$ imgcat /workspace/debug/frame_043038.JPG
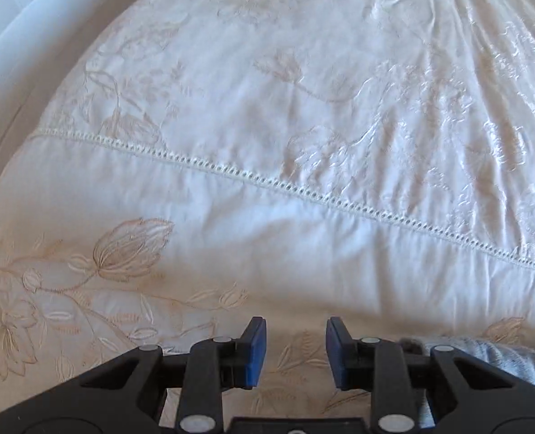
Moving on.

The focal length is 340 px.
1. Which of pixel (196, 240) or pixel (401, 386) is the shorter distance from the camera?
Pixel (401, 386)
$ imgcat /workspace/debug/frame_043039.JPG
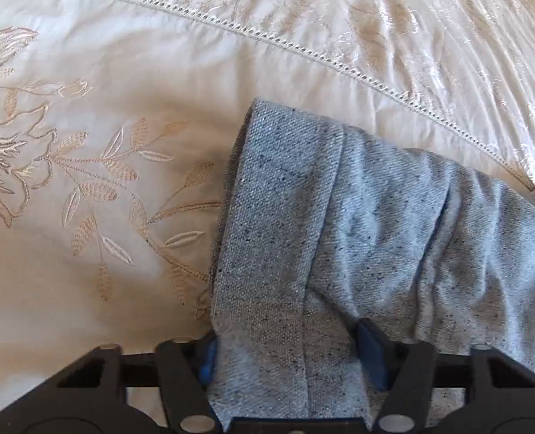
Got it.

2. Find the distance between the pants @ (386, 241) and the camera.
14.5 cm
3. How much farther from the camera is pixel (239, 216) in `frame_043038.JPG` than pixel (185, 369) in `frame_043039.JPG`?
13.7 cm
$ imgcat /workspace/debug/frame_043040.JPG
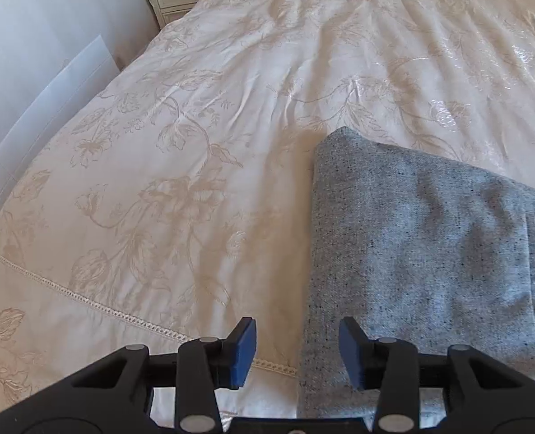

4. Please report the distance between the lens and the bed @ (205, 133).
37.2 cm
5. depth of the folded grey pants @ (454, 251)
21.7 cm
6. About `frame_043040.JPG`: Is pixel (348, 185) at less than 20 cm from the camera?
No
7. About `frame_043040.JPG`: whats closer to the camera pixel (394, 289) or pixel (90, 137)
Pixel (394, 289)
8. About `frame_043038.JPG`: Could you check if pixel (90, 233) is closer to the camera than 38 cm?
Yes
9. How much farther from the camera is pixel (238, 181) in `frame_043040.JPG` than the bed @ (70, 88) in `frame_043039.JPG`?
18.4 cm
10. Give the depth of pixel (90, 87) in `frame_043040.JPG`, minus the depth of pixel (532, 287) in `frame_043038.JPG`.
101.4 cm
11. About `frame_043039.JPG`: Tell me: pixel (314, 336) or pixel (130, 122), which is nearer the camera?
Pixel (314, 336)
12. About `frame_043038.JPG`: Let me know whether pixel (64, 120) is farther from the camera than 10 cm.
Yes
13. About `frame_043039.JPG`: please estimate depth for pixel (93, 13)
15.9 cm
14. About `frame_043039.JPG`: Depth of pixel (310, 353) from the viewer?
12.3 cm
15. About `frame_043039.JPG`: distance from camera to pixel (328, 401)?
12.2 cm
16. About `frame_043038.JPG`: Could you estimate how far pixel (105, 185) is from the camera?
22.0 cm
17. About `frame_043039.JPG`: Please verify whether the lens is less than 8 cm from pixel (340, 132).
No
